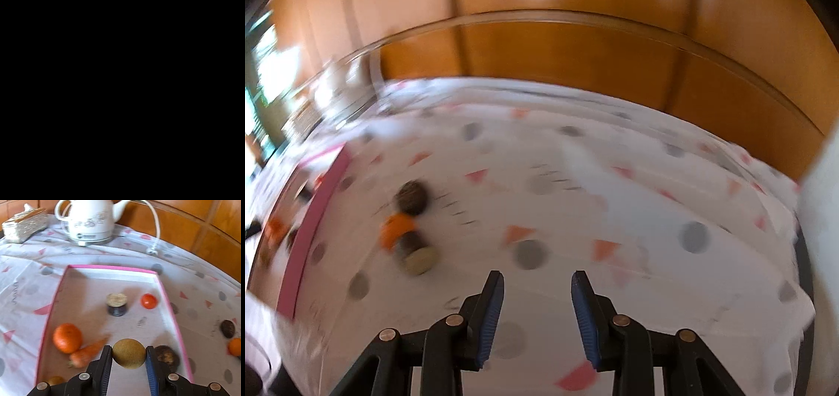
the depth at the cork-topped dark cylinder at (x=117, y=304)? ~218 millimeters
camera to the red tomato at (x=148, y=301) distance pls ~241 millimeters
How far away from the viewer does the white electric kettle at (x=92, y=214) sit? ~342 millimeters
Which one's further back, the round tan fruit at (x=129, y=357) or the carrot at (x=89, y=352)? the carrot
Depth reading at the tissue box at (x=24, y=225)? ~381 millimeters
